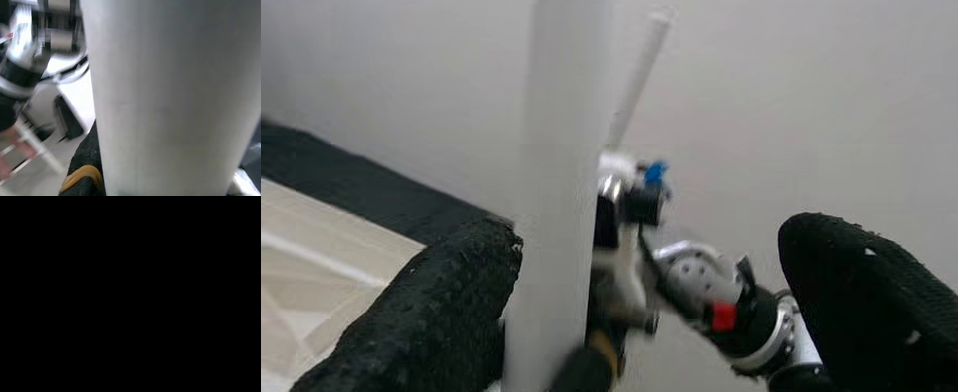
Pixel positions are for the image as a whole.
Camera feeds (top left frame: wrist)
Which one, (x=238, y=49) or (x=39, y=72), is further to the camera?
(x=39, y=72)

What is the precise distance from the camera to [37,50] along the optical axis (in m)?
0.200

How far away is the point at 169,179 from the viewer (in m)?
0.060

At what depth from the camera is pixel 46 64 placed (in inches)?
9.13

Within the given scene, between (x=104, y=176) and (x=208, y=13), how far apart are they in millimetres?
68

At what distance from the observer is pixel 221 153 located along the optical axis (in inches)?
2.28

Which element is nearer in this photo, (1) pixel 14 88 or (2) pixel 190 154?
(2) pixel 190 154

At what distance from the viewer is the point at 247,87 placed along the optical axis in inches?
1.97

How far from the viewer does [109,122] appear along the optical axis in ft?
0.199

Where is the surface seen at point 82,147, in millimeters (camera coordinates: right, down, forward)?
(-22, 22, 72)

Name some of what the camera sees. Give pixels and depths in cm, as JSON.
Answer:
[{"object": "white tube", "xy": [163, 98], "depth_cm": 5.1}]

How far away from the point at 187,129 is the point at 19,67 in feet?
0.849

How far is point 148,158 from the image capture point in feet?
0.193

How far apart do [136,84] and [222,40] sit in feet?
0.088

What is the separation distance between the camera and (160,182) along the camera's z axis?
0.200 feet

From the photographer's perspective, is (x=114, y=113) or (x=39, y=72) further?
(x=39, y=72)

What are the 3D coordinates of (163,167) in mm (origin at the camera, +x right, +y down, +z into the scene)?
(12, 25, 59)

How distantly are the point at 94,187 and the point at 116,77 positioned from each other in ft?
0.144
